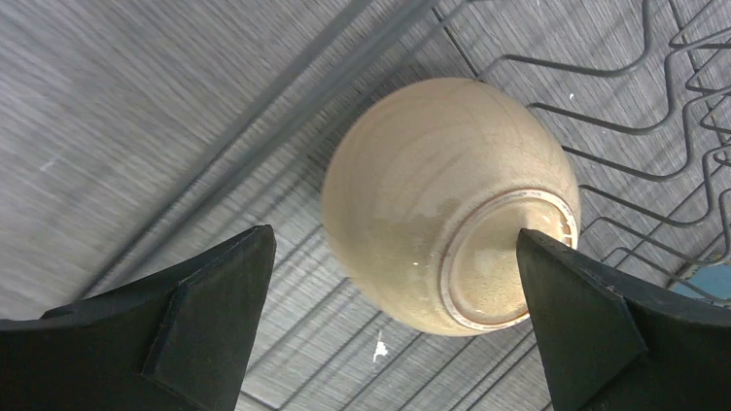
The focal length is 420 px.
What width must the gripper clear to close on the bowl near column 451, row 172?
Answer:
81mm
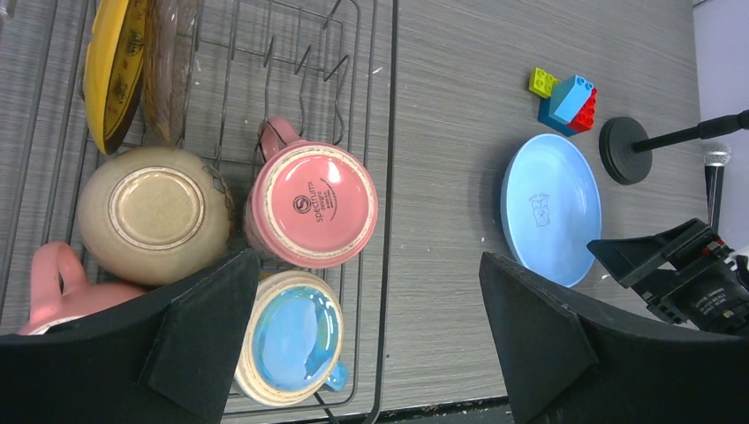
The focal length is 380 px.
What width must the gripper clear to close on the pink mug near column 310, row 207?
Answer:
82mm
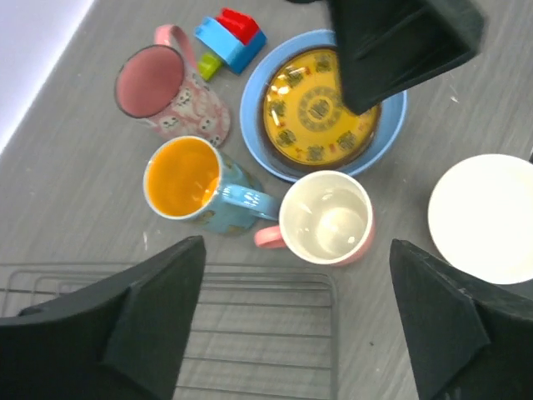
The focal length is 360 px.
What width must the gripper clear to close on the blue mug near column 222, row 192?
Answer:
74mm
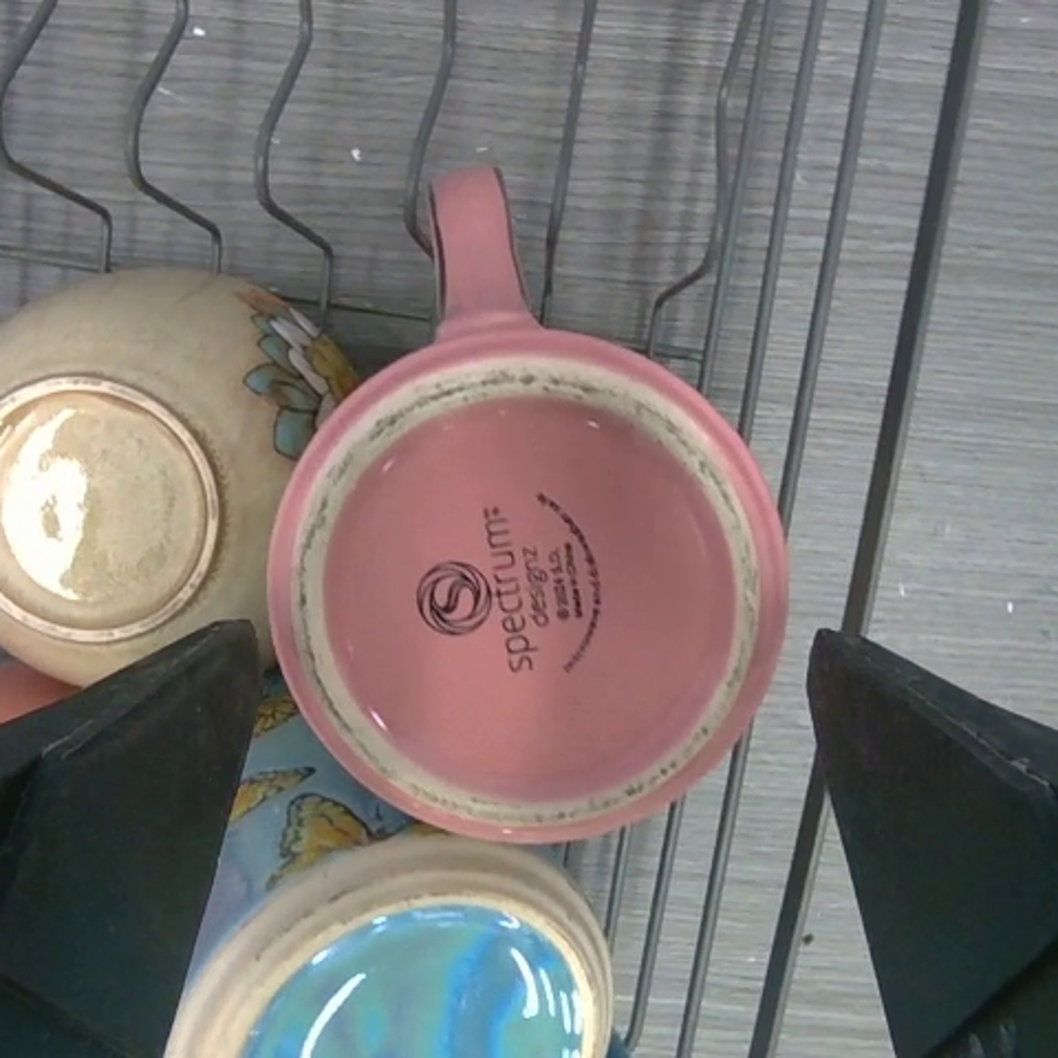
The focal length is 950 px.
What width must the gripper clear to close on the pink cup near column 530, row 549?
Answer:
82mm
